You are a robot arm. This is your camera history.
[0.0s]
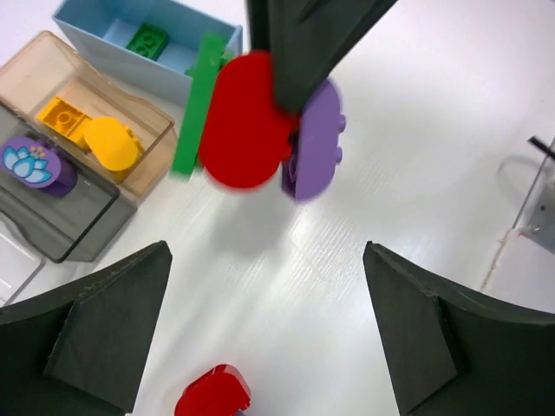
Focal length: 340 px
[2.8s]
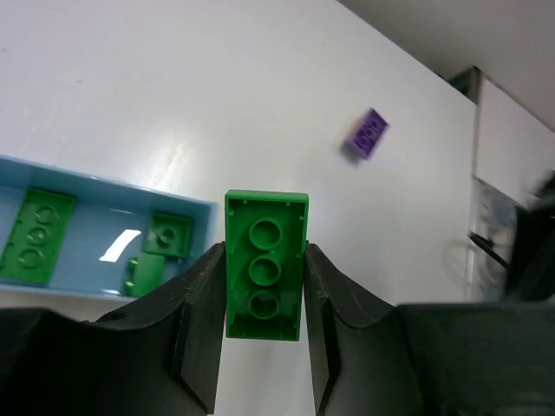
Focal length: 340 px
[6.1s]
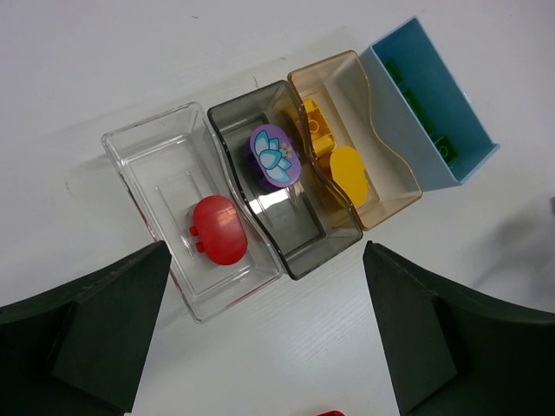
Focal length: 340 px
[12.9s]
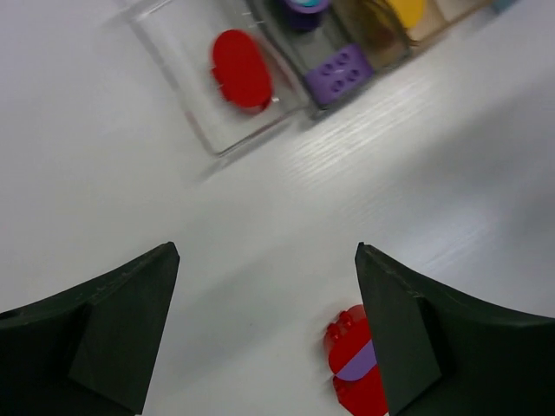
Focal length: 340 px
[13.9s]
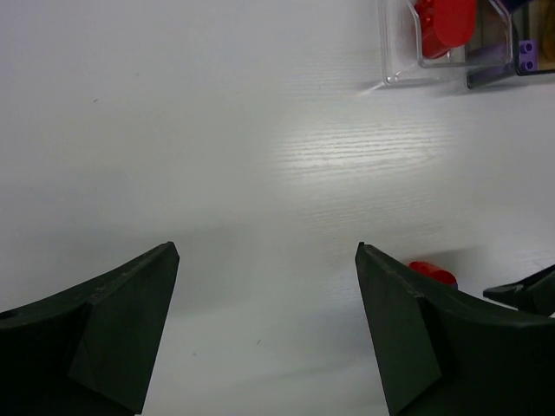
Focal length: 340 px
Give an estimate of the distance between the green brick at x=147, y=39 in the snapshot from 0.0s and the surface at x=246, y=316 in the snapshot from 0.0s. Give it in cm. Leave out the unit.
33
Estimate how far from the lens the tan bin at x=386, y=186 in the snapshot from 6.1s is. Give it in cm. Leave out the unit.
40
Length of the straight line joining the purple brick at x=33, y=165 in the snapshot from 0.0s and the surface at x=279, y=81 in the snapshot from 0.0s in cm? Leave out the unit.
30
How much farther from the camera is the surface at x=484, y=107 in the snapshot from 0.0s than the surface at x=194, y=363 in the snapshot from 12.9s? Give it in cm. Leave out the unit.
11
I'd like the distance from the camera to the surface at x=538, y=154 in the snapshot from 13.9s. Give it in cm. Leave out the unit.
35
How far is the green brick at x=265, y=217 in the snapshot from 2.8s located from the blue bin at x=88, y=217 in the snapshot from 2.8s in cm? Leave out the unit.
20
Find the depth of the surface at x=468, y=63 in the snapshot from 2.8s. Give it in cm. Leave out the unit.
56
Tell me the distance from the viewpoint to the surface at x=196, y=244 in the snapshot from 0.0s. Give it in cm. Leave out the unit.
36
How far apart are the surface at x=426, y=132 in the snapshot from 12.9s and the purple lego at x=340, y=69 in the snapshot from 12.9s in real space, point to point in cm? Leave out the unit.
10
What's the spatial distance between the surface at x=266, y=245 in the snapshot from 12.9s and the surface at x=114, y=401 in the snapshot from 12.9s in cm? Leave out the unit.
22
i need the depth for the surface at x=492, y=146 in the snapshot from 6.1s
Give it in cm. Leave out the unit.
37
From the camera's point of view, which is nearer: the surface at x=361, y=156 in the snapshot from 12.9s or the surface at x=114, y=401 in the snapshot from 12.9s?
surface at x=114, y=401 in the snapshot from 12.9s
